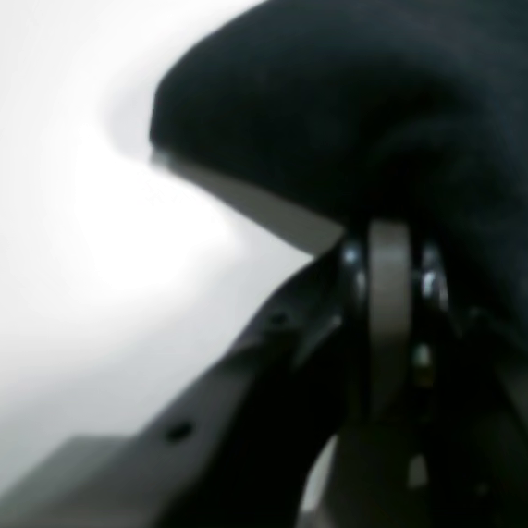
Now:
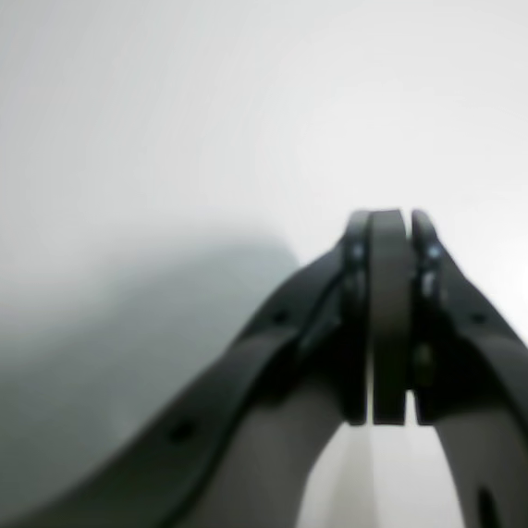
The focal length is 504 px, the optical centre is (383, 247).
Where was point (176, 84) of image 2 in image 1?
out of view
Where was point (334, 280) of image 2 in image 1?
on the gripper
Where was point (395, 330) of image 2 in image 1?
moved
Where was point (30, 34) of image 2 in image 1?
out of view
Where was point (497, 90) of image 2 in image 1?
out of view
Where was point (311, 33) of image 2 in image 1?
out of view
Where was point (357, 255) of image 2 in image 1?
on the gripper
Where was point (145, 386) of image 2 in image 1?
out of view
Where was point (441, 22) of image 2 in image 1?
out of view
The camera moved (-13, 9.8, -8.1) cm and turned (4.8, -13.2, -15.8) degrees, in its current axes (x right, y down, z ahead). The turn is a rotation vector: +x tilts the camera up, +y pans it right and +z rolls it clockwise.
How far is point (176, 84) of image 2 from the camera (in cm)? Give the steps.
In image 1: out of view, so can't triangulate
Estimated depth: about 14.0 cm
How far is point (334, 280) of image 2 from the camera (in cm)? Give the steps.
In image 1: it moves with the camera, so can't triangulate
Estimated depth: about 9.5 cm
